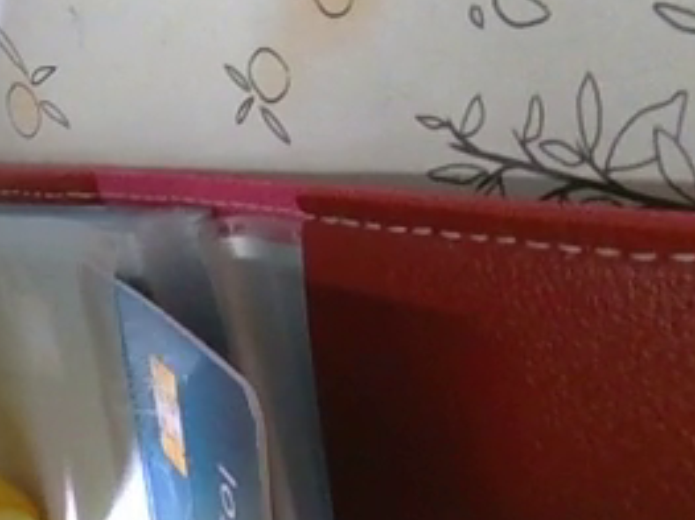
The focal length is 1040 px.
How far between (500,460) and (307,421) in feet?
0.079

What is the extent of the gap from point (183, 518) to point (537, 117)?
0.191 feet

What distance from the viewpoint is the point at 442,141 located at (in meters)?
0.093

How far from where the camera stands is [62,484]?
0.138 meters

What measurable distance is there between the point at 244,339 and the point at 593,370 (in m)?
0.039

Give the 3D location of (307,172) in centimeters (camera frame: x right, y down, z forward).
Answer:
(-0.4, -0.9, 10.6)

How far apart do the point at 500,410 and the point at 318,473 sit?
0.027 meters

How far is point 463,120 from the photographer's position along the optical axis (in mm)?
90

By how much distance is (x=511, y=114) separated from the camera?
0.285 feet

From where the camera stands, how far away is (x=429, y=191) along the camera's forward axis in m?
0.095

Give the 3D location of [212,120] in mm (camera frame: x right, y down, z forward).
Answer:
(-15, -15, 114)

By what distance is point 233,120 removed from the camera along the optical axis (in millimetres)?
112

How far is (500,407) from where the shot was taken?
0.293 feet

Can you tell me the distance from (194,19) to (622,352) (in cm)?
5.9

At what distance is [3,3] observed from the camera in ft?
0.454

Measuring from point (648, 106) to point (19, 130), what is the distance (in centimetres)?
9.6

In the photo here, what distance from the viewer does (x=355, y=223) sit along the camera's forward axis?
96 mm

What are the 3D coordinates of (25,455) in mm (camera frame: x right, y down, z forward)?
(-46, 28, 143)
